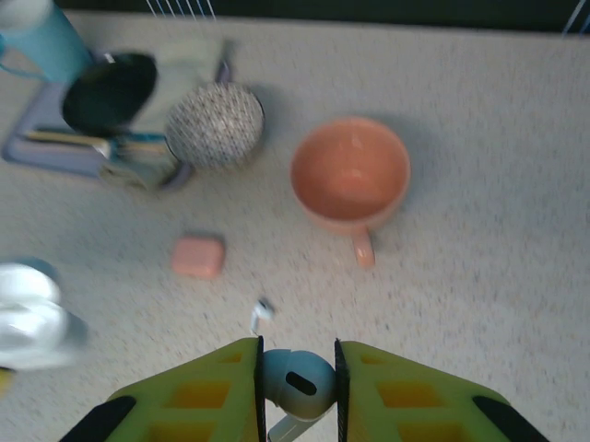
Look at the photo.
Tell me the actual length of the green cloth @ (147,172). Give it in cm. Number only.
9.0
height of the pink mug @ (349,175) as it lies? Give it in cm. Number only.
8.0
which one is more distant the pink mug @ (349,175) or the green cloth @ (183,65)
green cloth
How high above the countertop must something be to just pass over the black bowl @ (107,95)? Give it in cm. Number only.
2.4
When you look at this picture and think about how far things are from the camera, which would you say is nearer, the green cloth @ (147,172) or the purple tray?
green cloth
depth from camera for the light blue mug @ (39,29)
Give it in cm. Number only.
47.4
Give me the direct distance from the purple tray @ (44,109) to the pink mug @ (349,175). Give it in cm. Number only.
47.9
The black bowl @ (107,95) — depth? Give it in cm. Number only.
51.7
